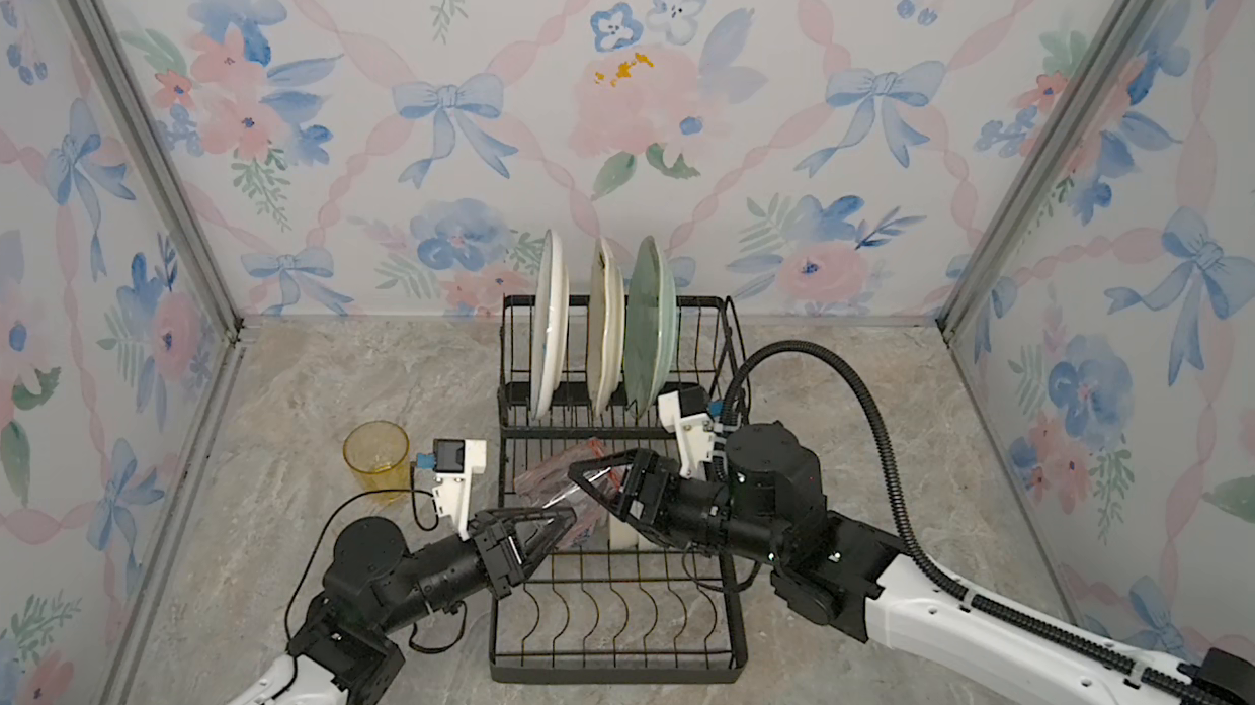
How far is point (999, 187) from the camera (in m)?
1.078
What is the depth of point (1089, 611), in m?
0.966
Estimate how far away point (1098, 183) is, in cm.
95.4
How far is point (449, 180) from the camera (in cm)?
106.6
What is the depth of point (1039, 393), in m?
1.063
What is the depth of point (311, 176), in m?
1.063
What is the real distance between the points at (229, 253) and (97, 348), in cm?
29.7
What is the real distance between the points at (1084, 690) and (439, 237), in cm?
94.3
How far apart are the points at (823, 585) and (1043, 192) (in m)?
0.793
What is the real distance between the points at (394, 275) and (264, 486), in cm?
38.6
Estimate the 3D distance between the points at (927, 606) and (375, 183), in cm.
86.9
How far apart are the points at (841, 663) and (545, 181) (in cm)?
73.3
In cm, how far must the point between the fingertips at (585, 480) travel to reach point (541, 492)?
4.4
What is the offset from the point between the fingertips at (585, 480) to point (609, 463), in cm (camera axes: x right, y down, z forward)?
1.9, -2.2, -5.7
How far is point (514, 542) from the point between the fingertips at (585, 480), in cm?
10.3
